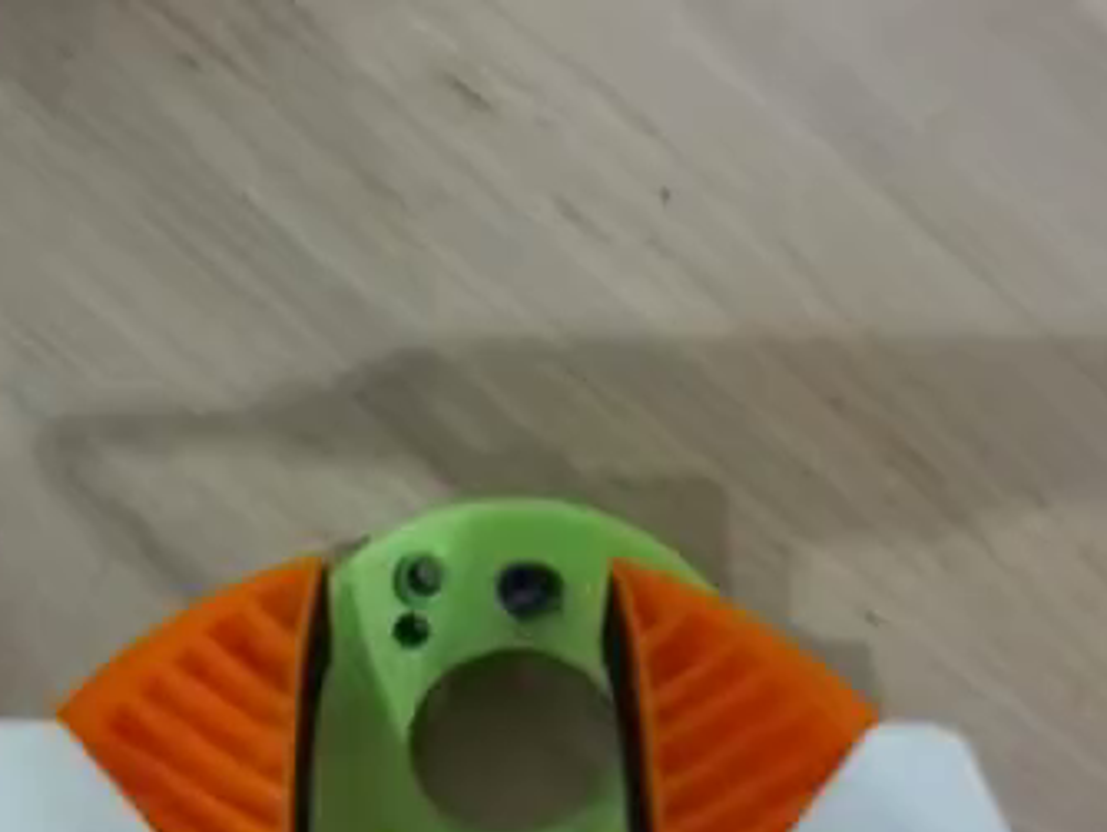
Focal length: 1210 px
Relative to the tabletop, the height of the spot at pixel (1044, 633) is 0mm.
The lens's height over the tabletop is 222mm.
